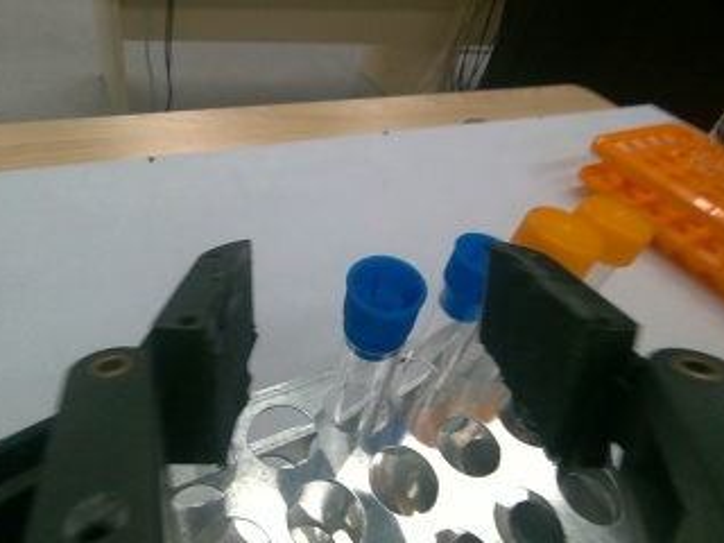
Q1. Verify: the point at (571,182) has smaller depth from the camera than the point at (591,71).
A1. yes

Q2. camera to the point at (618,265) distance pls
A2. approx. 5.6 in

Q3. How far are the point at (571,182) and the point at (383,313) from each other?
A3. approx. 15.5 in

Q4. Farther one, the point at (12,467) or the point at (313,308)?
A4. the point at (313,308)

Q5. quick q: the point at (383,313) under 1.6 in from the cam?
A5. no

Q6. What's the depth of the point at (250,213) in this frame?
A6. approx. 12.2 in

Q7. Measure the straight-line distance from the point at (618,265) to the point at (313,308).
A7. approx. 6.1 in

